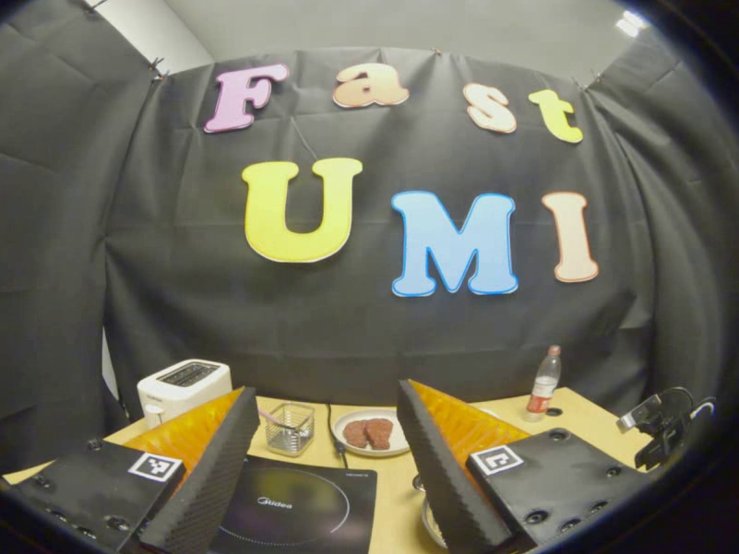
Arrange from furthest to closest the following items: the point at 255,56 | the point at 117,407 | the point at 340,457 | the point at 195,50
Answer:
the point at 195,50
the point at 255,56
the point at 117,407
the point at 340,457

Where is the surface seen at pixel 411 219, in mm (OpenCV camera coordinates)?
(124, -181, 817)

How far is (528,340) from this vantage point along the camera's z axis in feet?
2.659

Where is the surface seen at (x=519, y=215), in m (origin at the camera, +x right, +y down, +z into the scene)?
(0.484, -0.208, 0.829)

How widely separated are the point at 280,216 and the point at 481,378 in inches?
32.05

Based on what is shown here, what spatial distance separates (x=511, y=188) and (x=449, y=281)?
0.404m

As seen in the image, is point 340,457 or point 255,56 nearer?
point 340,457

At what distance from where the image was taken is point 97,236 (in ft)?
2.144

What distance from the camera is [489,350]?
0.810 m

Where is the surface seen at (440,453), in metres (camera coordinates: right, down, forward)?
(0.028, 0.071, 0.086)

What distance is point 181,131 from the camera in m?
0.799

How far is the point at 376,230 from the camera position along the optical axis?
32.03 inches

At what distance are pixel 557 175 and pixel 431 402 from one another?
106.8cm

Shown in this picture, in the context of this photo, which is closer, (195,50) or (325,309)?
(325,309)

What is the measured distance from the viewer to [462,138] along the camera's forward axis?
0.838 meters

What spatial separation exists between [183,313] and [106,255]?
38.4 cm

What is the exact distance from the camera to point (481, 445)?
0.086m

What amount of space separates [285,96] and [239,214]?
54.0 cm

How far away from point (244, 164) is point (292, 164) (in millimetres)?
164

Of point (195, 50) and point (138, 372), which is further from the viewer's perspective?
point (195, 50)

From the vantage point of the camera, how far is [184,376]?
1.694 ft

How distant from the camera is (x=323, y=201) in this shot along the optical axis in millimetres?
816

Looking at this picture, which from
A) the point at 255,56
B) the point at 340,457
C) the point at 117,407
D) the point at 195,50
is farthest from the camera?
the point at 195,50
